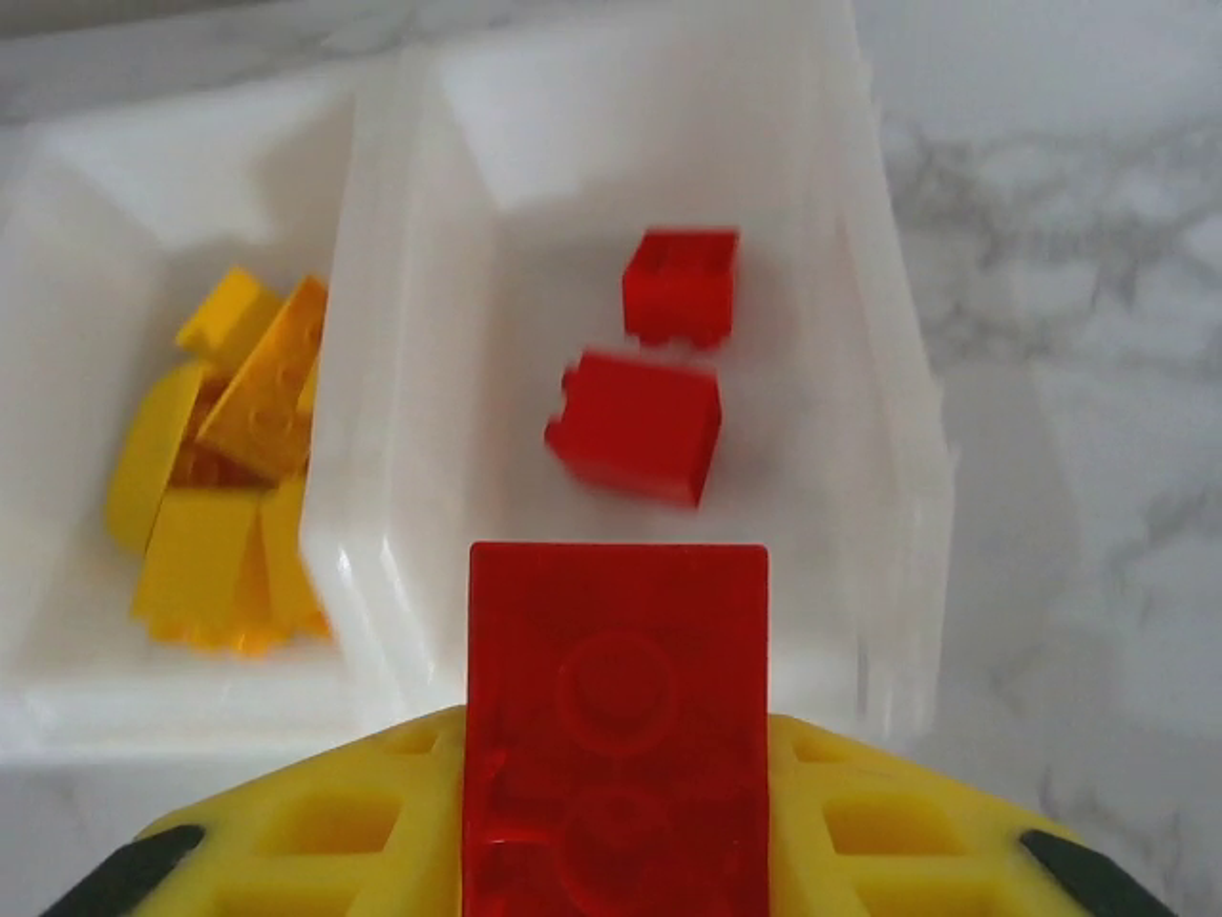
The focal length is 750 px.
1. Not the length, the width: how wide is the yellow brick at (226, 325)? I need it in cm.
2.1 cm
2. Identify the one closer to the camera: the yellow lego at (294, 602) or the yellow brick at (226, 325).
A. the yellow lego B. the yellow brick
A
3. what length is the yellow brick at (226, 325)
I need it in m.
0.031 m
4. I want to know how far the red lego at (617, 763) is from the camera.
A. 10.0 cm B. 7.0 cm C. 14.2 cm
B
